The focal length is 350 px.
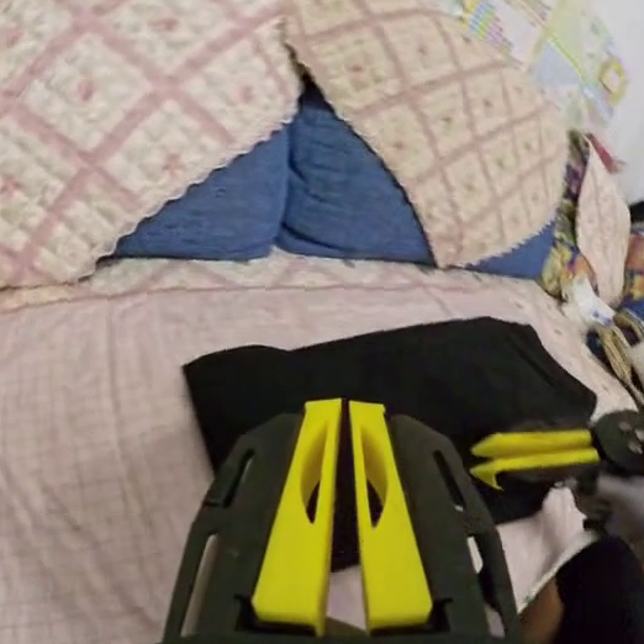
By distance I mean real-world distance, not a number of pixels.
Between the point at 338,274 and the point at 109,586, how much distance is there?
1152mm

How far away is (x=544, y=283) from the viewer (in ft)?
6.871

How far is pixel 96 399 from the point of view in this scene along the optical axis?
0.655 m

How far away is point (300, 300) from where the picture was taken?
43.66 inches

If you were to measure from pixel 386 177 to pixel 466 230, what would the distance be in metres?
0.461

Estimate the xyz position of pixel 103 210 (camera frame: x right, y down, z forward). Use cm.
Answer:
(-57.3, -32.2, 82.4)

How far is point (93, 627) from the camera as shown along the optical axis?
1.100ft

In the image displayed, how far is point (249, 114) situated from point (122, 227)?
1.560 ft

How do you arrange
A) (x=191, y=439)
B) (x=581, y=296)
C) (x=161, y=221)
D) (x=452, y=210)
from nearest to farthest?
(x=191, y=439) → (x=161, y=221) → (x=452, y=210) → (x=581, y=296)

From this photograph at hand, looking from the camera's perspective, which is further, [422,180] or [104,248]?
[422,180]

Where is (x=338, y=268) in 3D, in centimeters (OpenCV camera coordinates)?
(6.2, -20.5, 133.4)

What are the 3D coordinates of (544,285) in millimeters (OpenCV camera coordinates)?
(1485, -317, 2098)

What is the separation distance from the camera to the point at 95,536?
0.454 meters

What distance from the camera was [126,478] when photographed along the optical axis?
553mm

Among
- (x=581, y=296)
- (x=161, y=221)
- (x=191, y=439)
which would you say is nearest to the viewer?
(x=191, y=439)

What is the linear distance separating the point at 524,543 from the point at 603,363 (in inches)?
64.50

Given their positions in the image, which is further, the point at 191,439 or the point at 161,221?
the point at 161,221

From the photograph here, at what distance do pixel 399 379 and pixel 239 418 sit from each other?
46.1 centimetres

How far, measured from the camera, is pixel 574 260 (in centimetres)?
199.9

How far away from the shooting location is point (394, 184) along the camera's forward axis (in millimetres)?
1233

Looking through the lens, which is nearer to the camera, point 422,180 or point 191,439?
point 191,439

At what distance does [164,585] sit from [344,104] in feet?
4.528

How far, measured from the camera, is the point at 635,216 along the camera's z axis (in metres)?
2.405
